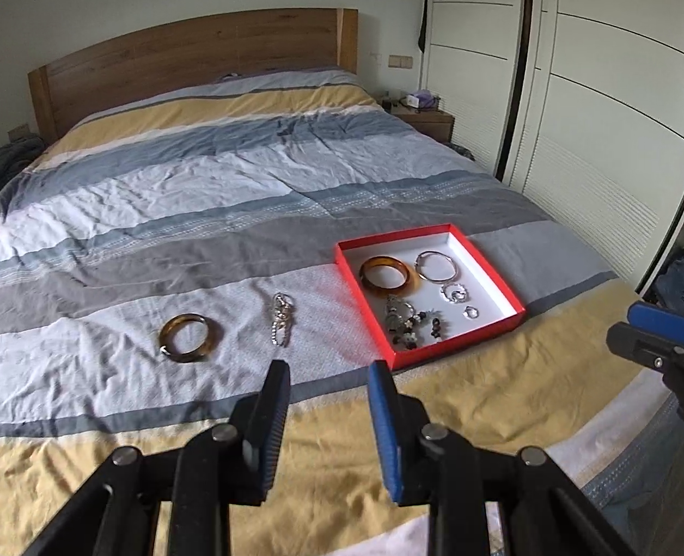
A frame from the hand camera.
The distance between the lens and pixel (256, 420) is 0.082 metres.
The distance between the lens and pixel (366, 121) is 1.164 metres.
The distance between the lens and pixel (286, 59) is 1.499 metres.
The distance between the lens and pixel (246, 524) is 0.229 metres.
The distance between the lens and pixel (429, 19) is 1.576 metres.
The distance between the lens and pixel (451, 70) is 1.601 metres.
